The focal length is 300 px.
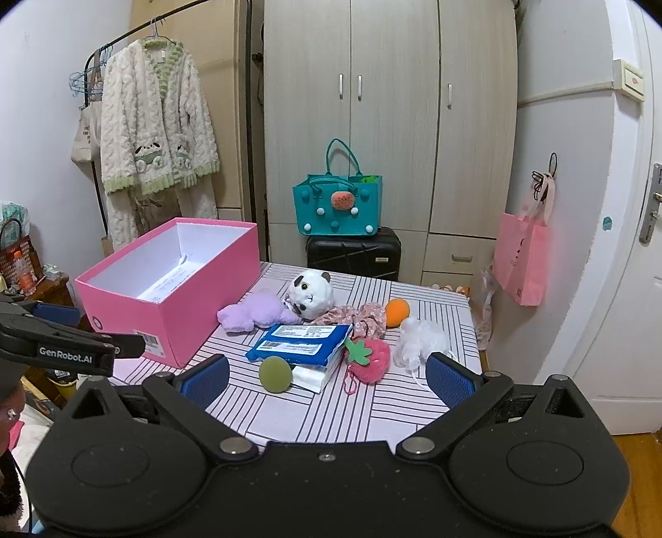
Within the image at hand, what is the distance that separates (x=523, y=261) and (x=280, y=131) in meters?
1.015

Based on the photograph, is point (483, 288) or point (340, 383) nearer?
point (340, 383)

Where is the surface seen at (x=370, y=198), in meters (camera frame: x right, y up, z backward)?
(0.154, 0.311, -1.036)

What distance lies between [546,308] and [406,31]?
3.640ft

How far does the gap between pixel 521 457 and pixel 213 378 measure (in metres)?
0.106

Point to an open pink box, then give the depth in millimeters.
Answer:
(199,302), 408 millimeters

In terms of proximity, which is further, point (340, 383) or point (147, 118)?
point (147, 118)

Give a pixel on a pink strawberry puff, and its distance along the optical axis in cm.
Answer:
(372, 360), 36.5 cm

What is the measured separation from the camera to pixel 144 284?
52.8 centimetres

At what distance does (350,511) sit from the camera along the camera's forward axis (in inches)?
1.61

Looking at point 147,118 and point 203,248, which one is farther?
point 147,118

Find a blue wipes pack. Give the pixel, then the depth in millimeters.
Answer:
(300, 337), 401 millimeters

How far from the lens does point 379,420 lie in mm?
325

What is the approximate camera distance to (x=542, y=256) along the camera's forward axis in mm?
773

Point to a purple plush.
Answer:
(257, 313)

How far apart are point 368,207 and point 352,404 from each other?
0.829m

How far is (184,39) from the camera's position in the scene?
100.2cm

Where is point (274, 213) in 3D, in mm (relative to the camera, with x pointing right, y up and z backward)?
(-222, 321, -1299)

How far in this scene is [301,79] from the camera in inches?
39.48

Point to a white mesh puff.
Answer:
(422,342)

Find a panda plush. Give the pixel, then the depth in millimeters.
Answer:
[313, 292], 450 millimeters

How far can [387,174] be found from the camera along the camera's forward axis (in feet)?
3.798

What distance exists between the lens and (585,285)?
1.968 feet
